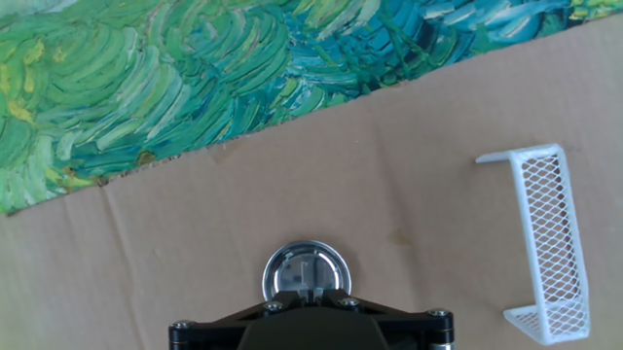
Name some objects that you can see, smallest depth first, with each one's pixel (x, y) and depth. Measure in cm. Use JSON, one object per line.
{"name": "white metal mesh shelf", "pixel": [560, 312], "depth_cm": 30.7}
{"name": "round metal bowl", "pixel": [302, 267], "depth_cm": 30.8}

